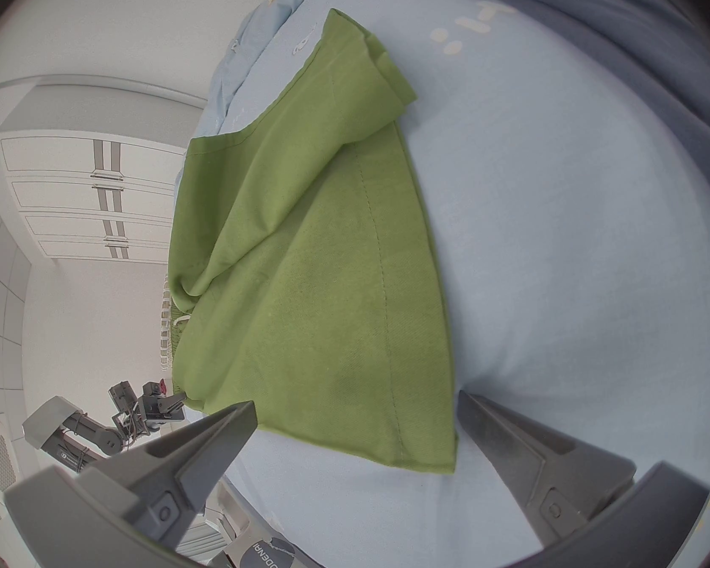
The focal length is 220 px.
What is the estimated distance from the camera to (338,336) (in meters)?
0.10

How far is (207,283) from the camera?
0.595 feet

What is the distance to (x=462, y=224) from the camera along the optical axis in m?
0.07

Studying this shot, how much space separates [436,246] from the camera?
76mm

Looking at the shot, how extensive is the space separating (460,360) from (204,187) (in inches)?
8.90

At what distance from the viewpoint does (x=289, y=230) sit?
0.425 ft

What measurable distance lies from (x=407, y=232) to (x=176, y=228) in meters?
0.20

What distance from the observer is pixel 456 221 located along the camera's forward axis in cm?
7.2

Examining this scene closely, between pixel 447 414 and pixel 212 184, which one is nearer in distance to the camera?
pixel 447 414

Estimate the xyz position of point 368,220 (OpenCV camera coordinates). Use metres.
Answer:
(0.006, -0.028, 0.096)

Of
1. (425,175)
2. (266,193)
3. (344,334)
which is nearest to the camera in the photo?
(425,175)

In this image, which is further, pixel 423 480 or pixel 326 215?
pixel 326 215

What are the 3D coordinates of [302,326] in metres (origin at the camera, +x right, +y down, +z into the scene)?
(-0.028, 0.022, 0.113)

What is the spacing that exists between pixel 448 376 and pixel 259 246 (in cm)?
13.9

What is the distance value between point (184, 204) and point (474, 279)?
0.22 meters

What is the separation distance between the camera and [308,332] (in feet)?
0.36

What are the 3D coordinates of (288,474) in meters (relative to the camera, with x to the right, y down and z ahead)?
(-0.056, 0.159, 0.141)

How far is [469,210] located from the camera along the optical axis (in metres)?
0.07

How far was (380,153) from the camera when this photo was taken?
0.306 feet

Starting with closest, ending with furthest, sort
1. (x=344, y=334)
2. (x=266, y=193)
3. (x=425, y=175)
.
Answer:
(x=425, y=175) < (x=344, y=334) < (x=266, y=193)

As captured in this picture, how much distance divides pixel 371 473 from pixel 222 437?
0.07 meters

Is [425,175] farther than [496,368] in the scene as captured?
Yes

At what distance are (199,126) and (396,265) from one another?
858 mm
